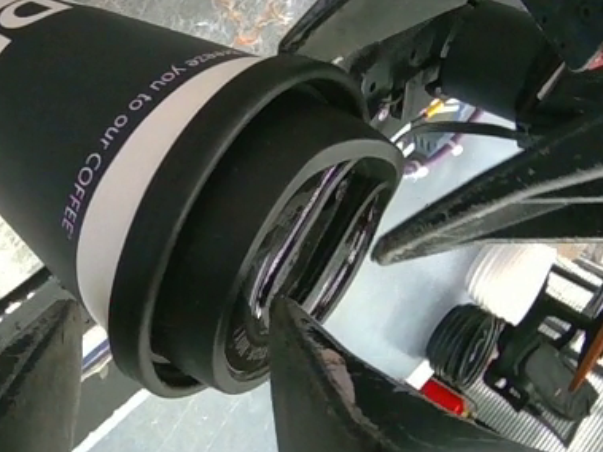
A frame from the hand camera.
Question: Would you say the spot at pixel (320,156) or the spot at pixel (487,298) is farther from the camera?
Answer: the spot at pixel (487,298)

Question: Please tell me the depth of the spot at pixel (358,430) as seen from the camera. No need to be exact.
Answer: about 80 mm

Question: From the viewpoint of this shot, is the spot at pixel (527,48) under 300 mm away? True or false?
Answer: false

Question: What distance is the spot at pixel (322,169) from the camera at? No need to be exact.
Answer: about 144 mm

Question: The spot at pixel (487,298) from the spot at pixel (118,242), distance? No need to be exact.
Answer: about 702 mm

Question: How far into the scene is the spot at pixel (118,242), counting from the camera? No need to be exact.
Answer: about 133 mm

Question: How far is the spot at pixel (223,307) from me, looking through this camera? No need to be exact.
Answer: about 131 mm

